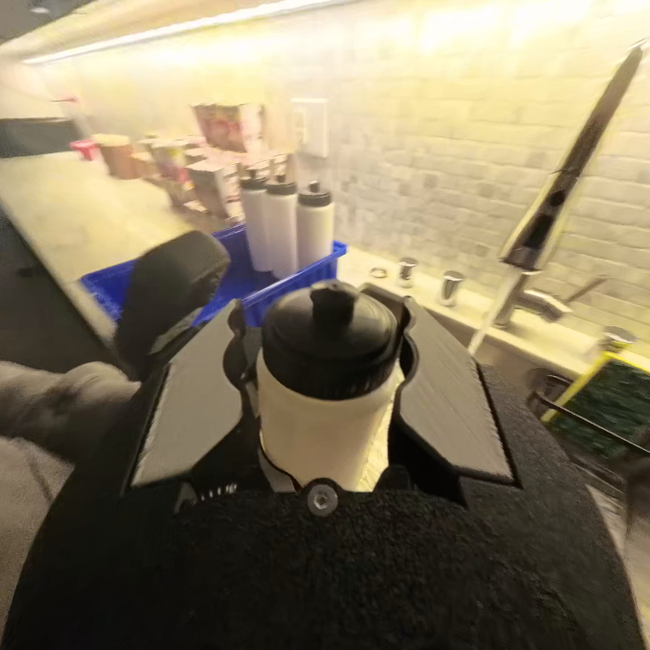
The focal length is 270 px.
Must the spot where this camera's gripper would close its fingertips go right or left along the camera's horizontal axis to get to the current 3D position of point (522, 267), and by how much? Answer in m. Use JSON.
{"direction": "right", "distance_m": 0.191}

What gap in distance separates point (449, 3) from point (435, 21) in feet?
0.082

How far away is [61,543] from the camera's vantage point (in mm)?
49

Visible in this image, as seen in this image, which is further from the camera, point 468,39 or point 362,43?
point 362,43

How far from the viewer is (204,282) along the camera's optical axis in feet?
0.453

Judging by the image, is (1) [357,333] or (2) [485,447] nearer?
(2) [485,447]

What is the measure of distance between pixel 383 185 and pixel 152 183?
1.234 metres

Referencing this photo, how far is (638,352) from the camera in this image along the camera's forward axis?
47.7 cm

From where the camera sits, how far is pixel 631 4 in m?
0.325

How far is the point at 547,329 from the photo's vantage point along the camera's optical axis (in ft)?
1.719

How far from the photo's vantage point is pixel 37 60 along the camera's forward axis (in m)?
1.734

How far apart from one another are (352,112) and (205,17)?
0.451m

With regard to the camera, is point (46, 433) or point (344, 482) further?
point (46, 433)

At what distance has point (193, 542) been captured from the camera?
4.6cm

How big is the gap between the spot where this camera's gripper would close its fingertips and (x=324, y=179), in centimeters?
70.4

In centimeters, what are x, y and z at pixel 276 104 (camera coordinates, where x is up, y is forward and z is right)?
(58.9, 72.8, -13.1)

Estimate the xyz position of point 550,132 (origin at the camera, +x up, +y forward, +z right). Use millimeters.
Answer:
(297, 419, 347)

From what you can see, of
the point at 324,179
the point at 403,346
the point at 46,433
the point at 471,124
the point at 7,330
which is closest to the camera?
the point at 403,346

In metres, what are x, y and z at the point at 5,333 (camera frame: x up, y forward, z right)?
(-0.052, 1.717, -2.012)

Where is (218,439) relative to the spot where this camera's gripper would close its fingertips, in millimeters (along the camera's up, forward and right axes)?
(-42, -86, -26)

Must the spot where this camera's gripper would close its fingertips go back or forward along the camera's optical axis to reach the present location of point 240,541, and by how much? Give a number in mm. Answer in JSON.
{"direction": "back", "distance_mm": 106}

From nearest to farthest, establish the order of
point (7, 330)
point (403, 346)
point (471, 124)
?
point (403, 346) → point (471, 124) → point (7, 330)

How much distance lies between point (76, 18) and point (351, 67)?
24.16 inches

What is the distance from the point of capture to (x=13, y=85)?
1.825 metres

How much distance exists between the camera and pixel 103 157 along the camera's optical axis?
1.354 meters

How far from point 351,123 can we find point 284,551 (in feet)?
2.496

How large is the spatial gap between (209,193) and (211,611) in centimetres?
75.3
